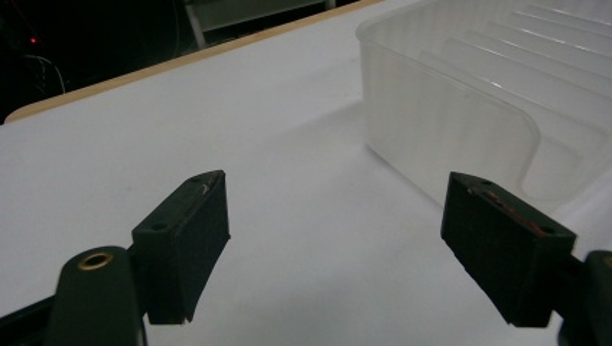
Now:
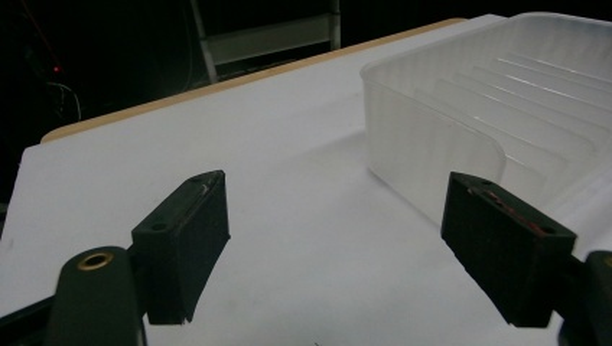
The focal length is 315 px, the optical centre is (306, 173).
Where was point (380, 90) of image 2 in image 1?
[380, 52]
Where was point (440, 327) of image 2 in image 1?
[451, 331]
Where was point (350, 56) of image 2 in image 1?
[344, 16]
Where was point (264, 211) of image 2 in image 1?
[250, 197]
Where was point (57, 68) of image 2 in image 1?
[34, 39]
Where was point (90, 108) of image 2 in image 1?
[71, 82]
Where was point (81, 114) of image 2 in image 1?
[65, 89]
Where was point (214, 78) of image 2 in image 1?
[202, 45]
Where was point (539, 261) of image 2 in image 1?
on the gripper
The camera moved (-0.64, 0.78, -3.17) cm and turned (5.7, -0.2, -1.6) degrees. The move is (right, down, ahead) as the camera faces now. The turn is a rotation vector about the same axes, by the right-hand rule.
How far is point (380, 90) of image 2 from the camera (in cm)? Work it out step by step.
In image 1: (380, 52)
Lens distortion: small
Corrected for the turn = (380, 52) rotated by (-5.7, 0.2, 1.6) degrees = (382, 89)
Parallax in x = 382 - 380 = 2 px, too small to triangulate
Depth by eye ≈ 22.2 cm
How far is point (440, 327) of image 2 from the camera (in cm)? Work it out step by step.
In image 1: (451, 331)
Lens distortion: small
Corrected for the turn = (451, 331) rotated by (-5.7, 0.2, 1.6) degrees = (456, 377)
Parallax in y = 377 - 327 = 50 px
Pixels from centre = 377 - 173 = 204 px
Depth = (focal length × move down - pixels from centre × move ahead) / parallax = (315 × 0.78 - 204 × (-3.17)) / 50 = (245.7 - (-646.68)) / 50 = 892.38 / 50 = 17.8 cm
